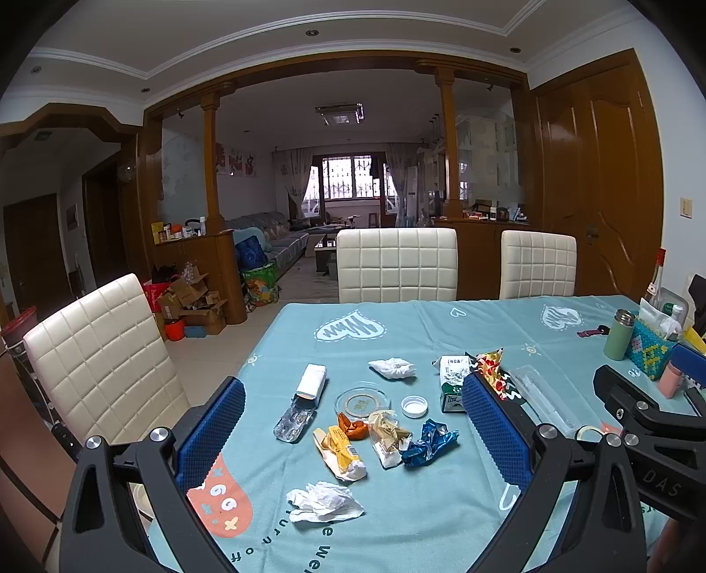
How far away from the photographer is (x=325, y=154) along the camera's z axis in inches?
190.85

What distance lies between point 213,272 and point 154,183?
1.203 metres

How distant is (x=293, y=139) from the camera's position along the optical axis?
14.957ft

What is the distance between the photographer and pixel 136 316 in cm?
53.2

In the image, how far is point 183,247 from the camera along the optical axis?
2129mm

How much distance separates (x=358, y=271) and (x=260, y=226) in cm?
396.7

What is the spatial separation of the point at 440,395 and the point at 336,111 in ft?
13.307

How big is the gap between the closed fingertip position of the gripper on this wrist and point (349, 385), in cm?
34.1

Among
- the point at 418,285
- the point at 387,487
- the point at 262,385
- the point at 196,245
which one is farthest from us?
the point at 196,245

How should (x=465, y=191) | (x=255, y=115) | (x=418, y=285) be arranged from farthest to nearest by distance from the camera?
1. (x=255, y=115)
2. (x=465, y=191)
3. (x=418, y=285)

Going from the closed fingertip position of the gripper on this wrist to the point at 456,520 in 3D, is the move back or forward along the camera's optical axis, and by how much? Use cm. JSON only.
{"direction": "forward", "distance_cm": 7.5}

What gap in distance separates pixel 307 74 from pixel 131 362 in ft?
10.166

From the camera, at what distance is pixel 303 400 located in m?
0.410

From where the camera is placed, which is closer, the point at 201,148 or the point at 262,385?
the point at 262,385

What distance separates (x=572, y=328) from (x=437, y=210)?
4.385 meters

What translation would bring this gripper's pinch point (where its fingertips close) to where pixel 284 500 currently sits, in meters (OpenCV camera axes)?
(-0.079, 0.198, 0.114)

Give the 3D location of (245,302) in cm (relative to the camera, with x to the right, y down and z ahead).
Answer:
(-111.9, 3.0, 266.6)

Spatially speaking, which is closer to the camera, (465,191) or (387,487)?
(387,487)

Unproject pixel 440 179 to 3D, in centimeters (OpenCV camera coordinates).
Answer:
(151.0, -209.0, 420.7)

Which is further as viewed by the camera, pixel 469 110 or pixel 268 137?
pixel 268 137

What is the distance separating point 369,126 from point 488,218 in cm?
336.0

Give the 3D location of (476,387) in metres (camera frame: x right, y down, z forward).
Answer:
(0.051, 0.036, 0.099)

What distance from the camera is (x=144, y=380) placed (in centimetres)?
53.3

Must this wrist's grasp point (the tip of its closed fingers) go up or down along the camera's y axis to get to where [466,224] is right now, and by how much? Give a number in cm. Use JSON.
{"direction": "up", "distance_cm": 62.6}

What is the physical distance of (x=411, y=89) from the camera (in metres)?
2.582

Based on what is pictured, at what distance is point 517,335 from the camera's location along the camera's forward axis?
0.559 m

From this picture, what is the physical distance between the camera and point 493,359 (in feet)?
1.492
